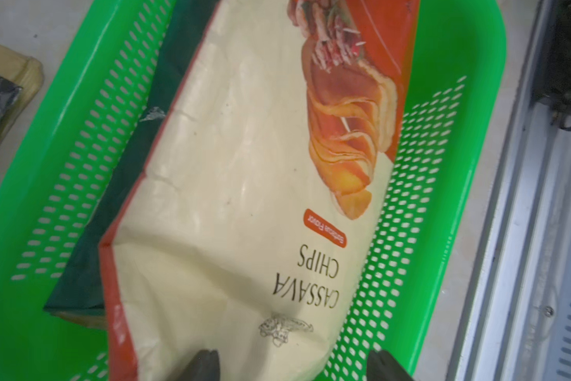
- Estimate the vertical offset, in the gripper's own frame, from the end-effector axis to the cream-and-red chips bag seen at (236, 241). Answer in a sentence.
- The gripper's vertical error to the cream-and-red chips bag seen at (236, 241), expressed in its own frame, is 1.3 inches up.
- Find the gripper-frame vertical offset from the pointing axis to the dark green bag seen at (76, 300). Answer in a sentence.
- In the gripper's own frame, the vertical correction needed to align with the dark green bag seen at (76, 300) is 1.3 inches down.
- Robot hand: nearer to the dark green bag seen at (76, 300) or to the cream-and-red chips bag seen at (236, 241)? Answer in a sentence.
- Of the dark green bag seen at (76, 300) and the cream-and-red chips bag seen at (236, 241), the one closer to the gripper's fingertips is the cream-and-red chips bag.
